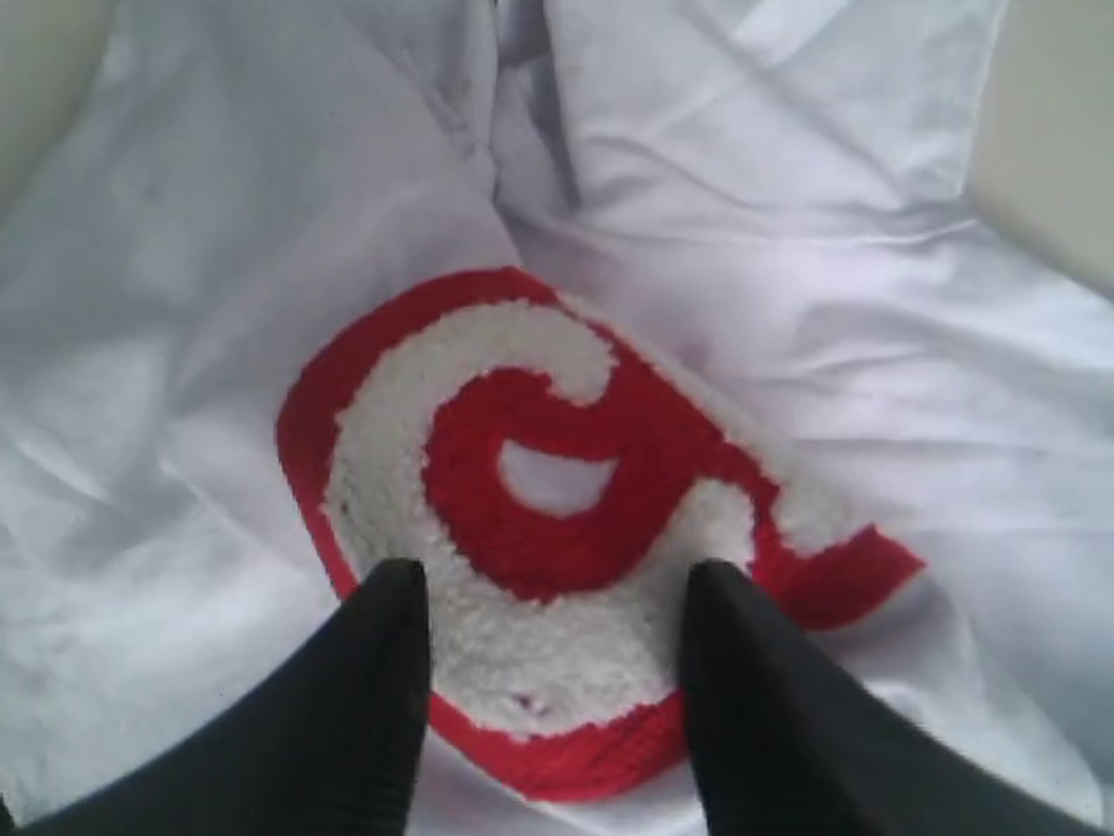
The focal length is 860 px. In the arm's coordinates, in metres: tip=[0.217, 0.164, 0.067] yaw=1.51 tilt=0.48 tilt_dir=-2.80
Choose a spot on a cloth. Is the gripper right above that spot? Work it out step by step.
Cloth: pixel (275, 164)
Going straight down, the gripper lands at: (550, 613)
Offset right in the picture ≈ -0.062 m
Offset up in the picture ≈ 0.077 m
Picture right, in the arm's axes = (cos(yaw), sin(yaw)) = (cos(1.51), sin(1.51)) = (0.061, 0.998)
Picture up, in the arm's axes = (-sin(yaw), cos(yaw)) = (-0.998, 0.061)
Move = offset right × picture right + offset up × picture up = -0.062 × (0.061, 0.998) + 0.077 × (-0.998, 0.061) = (-0.081, -0.057) m
Goal = tip + move = (0.217, 0.164) + (-0.081, -0.057) = (0.136, 0.107) m
Length of the move = √((-0.081)² + (-0.057)²) = 0.099 m
Lined up (within 0.02 m)? 0.099 ≥ 0.02, so no
